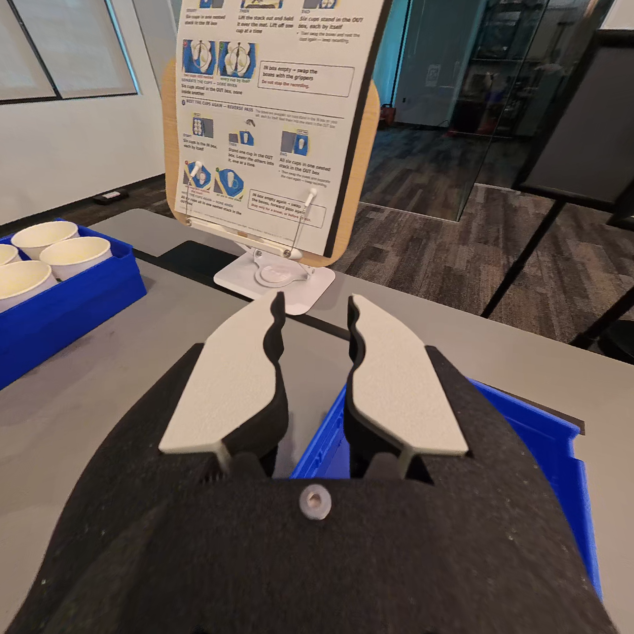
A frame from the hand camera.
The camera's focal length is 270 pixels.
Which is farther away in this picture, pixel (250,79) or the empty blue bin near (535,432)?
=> pixel (250,79)
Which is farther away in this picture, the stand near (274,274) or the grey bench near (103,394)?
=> stand
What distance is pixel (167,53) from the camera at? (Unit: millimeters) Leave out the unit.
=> 2477
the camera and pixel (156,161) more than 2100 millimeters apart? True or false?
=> True.
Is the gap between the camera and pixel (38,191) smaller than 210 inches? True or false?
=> True.
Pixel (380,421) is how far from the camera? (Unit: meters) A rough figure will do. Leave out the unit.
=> 0.07
